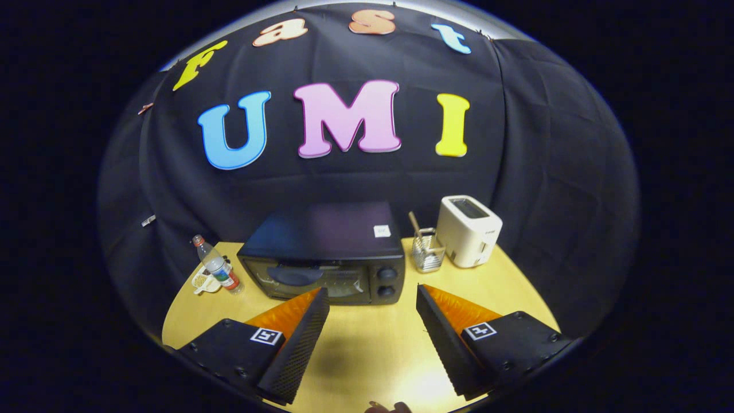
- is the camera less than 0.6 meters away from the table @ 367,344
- yes
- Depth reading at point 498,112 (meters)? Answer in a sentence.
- Point 498,112 lies at roughly 0.592 meters from the camera.
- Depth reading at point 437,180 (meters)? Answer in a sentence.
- Relative to the camera, point 437,180 sits at a depth of 0.744 meters.
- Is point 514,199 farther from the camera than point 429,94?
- yes
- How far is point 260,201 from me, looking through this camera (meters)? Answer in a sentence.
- Judging by eye, point 260,201 is 0.664 meters from the camera.
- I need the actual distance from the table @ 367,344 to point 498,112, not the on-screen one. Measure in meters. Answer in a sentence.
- Point 498,112 lies at a distance from the table @ 367,344 of about 1.097 meters.
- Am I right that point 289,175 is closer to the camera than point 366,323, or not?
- no
